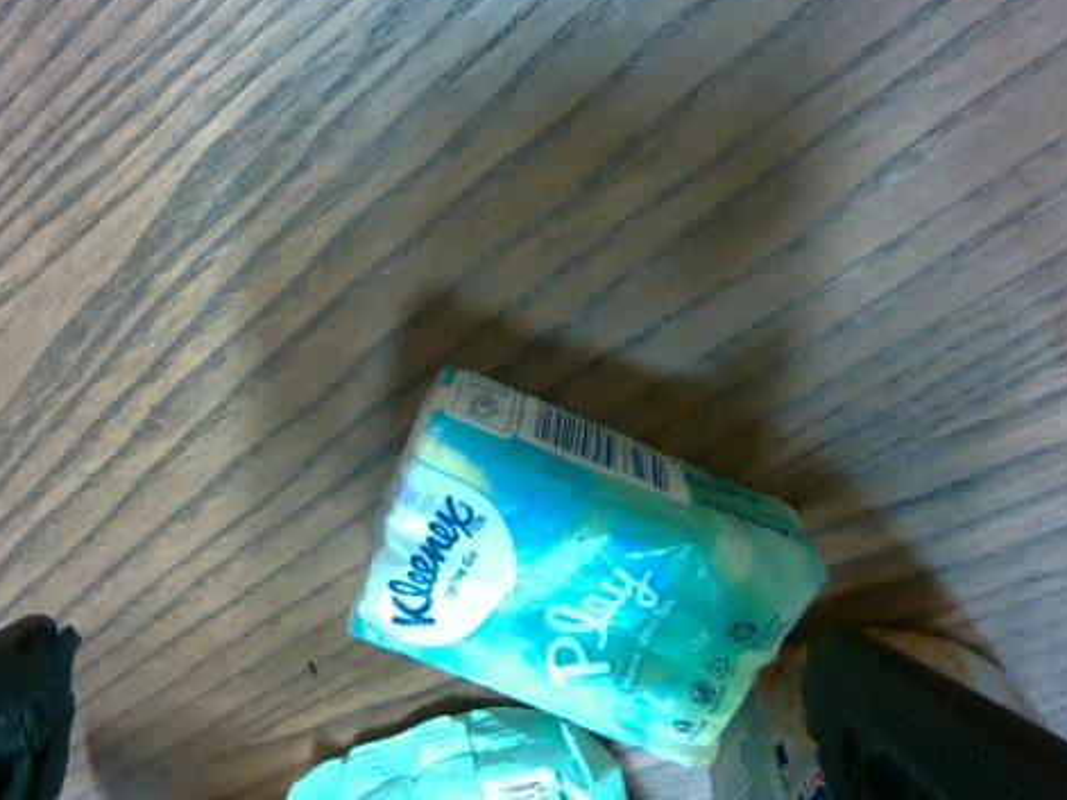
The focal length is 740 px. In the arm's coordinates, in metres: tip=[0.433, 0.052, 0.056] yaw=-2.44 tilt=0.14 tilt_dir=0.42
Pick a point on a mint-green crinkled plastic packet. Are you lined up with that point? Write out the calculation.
Mint-green crinkled plastic packet: at (590, 576)
Spot straight below the gripper: (482, 516)
Error right in the image ≈ 0.019 m
Error up in the image ≈ -0.010 m
Image right, in the arm's axes = (cos(yaw), sin(yaw)) = (cos(-2.44), sin(-2.44)) = (-0.764, -0.645)
Image up, in the arm's axes = (-sin(yaw), cos(yaw)) = (0.645, -0.764)
Move = error right · image right + error up · image up = 0.019 · (-0.764, -0.645) + (-0.010) · (0.645, -0.764) = (-0.021, -0.005) m
Target = tip + move = (0.433, 0.052) + (-0.021, -0.005) = (0.412, 0.047) m
Distance to move = √((-0.021)² + (-0.005)²) = 0.022 m
Lined up (within 0.02 m)? 0.022 ≥ 0.02, so no
